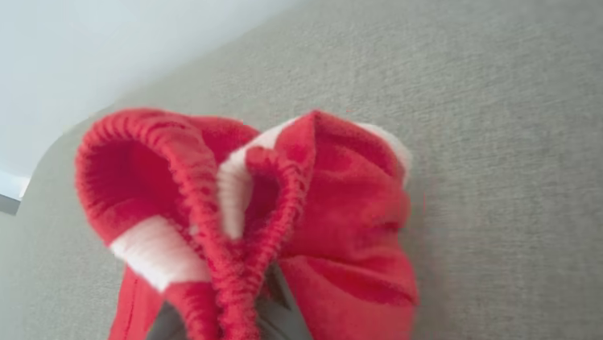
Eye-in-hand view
Measured from the camera, the surface at (542, 154) is 16.4 cm away.
As for the surface at (64, 70) and the surface at (526, 237), the farther away is the surface at (64, 70).
The camera is separated from the surface at (456, 289) by 15.6 cm.
From where the picture was taken, the surface at (149, 55) is about 54.8 cm away.
Comparing the surface at (443, 252) with the surface at (430, 45), the object at greater depth is the surface at (430, 45).
The surface at (456, 289) lies at a distance from the surface at (526, 237) of about 3.0 cm.
The straight-line distance between the surface at (149, 55) and the surface at (64, 70) is 15.4 cm.
